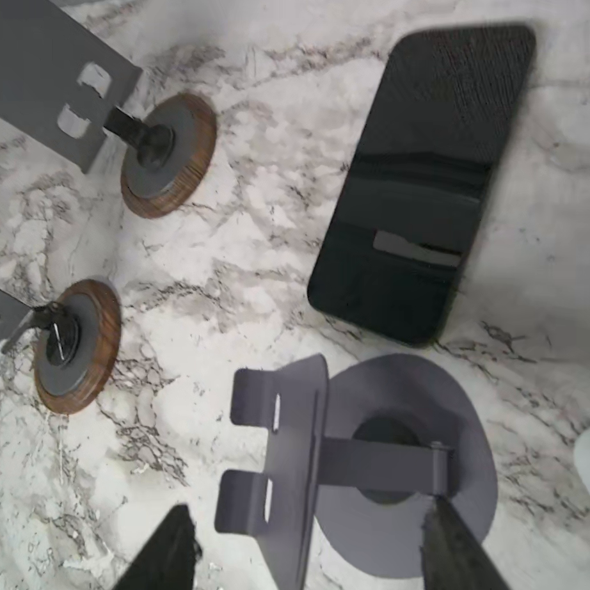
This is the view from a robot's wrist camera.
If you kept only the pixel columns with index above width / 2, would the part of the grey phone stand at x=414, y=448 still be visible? yes
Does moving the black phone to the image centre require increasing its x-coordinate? no
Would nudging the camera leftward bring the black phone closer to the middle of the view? no
